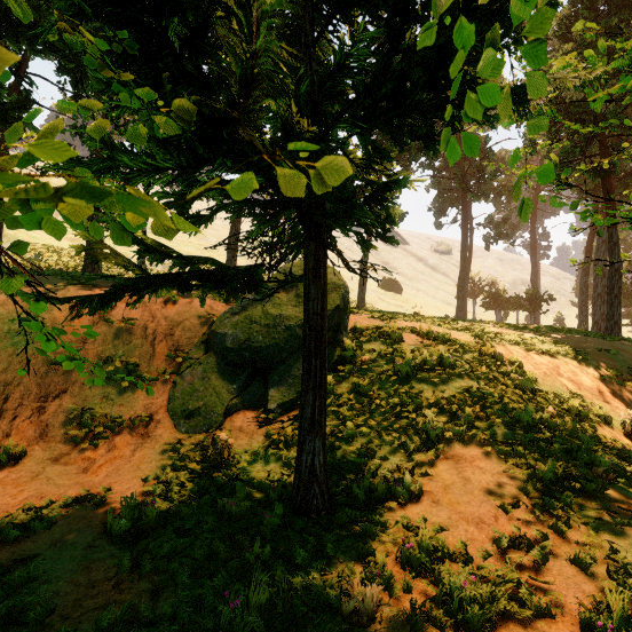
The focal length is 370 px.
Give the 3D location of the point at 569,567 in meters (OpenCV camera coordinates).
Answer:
(3.09, 3.05, 4.50)

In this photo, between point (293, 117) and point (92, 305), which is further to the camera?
point (92, 305)

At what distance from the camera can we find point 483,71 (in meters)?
1.18

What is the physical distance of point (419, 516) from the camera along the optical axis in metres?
5.82

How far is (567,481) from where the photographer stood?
20.7 feet

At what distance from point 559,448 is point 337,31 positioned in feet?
29.4

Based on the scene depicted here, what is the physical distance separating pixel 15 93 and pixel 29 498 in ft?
80.1

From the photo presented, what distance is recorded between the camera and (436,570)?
449 cm

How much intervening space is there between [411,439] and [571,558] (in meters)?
3.38

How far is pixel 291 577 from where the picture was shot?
4.44m

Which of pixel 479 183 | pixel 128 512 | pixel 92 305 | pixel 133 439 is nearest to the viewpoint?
pixel 128 512

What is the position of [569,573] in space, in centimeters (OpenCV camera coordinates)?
(303, 306, 441)

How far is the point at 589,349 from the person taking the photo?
1443cm

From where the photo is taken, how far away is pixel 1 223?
66.5ft

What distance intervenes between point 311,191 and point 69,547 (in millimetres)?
5611

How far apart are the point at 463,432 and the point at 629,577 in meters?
3.55

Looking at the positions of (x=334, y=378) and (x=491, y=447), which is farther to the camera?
(x=334, y=378)

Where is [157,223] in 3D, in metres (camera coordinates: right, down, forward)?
(-0.41, -0.24, 0.94)

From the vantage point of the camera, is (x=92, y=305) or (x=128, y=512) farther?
(x=92, y=305)

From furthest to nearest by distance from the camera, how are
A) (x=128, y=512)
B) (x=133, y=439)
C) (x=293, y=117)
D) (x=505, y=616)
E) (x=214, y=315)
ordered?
(x=214, y=315), (x=133, y=439), (x=128, y=512), (x=505, y=616), (x=293, y=117)

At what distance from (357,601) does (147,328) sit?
9.21 meters

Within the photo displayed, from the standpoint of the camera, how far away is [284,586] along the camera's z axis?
3.88m

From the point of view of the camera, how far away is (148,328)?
1094 cm
